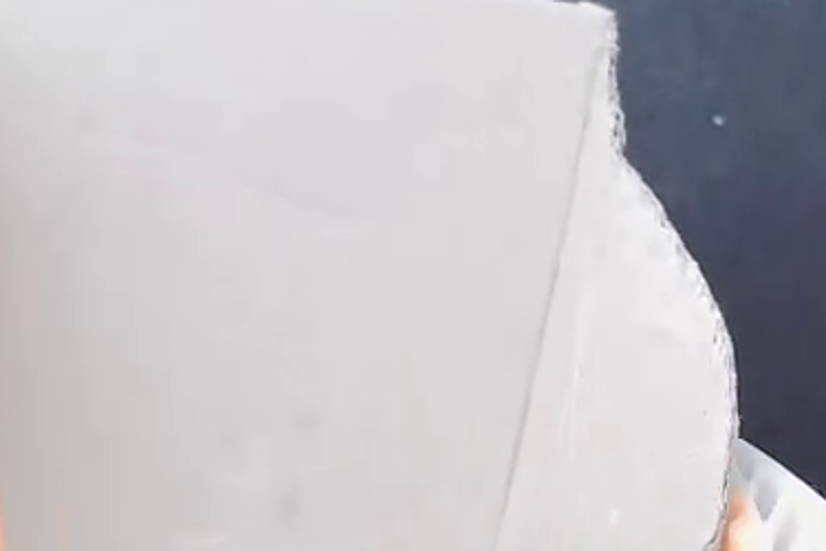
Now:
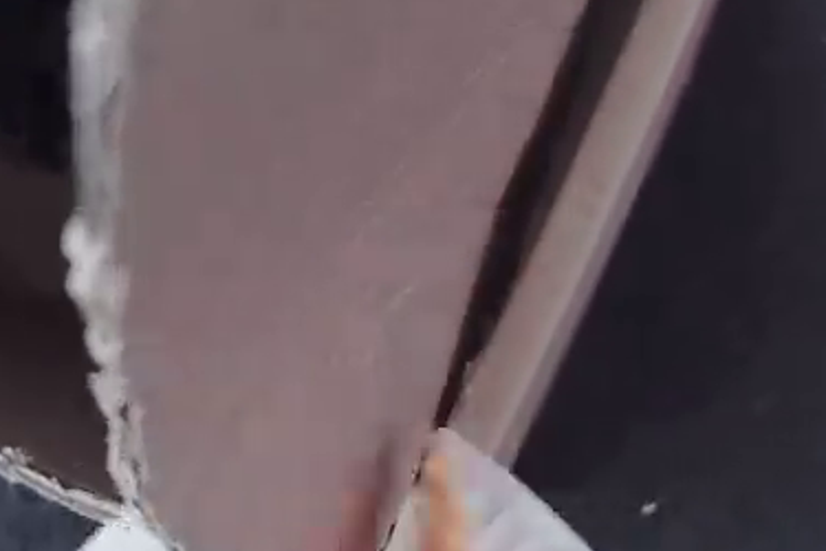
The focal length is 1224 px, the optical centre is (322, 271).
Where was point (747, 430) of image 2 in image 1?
out of view
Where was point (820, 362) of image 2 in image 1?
out of view
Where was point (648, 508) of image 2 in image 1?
out of view
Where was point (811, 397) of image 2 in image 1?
out of view
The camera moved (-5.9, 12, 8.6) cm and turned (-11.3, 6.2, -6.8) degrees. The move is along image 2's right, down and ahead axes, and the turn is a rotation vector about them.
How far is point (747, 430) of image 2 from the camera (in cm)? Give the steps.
Match in image 1: out of view, so can't triangulate
Estimated depth: about 19.8 cm
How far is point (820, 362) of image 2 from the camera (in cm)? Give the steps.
Match in image 1: out of view, so can't triangulate
Estimated depth: about 19.5 cm
